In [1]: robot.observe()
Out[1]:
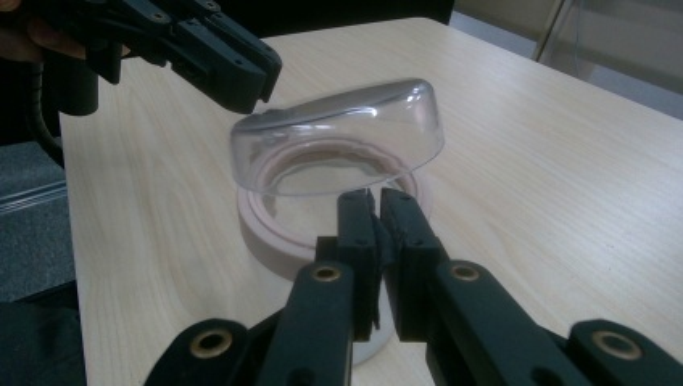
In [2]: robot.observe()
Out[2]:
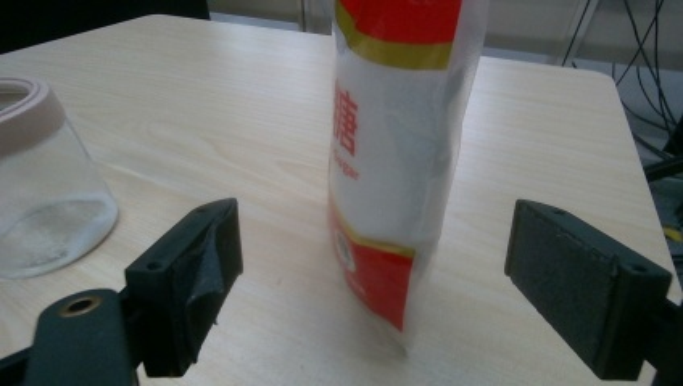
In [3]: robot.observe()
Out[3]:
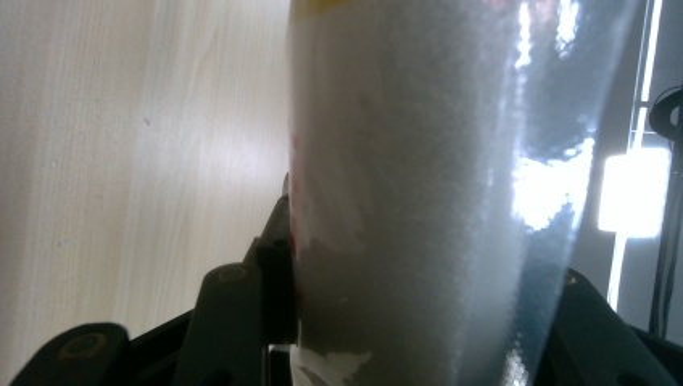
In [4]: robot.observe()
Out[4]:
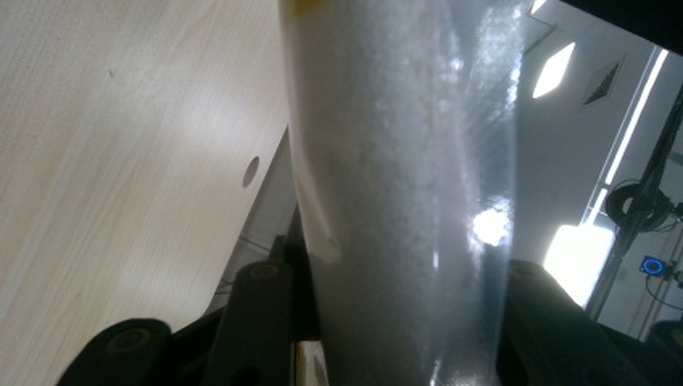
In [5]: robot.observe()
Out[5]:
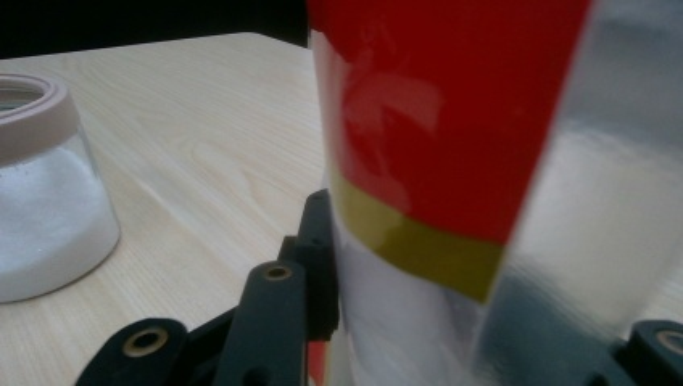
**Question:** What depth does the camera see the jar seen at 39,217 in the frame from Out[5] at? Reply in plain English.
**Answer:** About 162 millimeters from the camera.

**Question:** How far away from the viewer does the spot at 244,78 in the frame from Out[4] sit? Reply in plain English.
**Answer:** The spot at 244,78 in the frame from Out[4] sits about 356 millimeters away.

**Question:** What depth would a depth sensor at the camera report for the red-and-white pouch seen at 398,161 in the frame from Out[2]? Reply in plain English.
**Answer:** The camera is 113 millimeters from the red-and-white pouch seen at 398,161 in the frame from Out[2].

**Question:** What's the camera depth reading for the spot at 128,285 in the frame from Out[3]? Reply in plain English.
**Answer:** Estimated at 209 millimeters.

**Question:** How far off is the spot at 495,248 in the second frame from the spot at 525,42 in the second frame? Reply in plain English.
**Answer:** Around 1258 millimeters, point to point.

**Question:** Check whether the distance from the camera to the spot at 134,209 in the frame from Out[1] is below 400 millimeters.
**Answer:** yes

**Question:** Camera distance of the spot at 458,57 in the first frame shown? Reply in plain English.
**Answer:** Somewhere near 507 millimeters.

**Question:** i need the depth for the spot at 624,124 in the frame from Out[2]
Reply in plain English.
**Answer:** Roughly 335 millimeters.

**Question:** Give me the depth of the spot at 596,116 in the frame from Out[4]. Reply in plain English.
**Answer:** About 2418 millimeters.

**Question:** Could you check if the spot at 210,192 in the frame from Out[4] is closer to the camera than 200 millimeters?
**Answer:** no

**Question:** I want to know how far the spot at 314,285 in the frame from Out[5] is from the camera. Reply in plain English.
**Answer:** Roughly 75 millimeters.

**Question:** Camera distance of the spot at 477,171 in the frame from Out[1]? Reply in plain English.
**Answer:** 309 millimeters from the camera.

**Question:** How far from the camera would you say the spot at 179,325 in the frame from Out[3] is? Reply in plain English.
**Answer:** About 69 millimeters from the camera.

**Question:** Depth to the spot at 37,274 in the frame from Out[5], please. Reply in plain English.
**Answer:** It's roughly 173 millimeters from the lens.

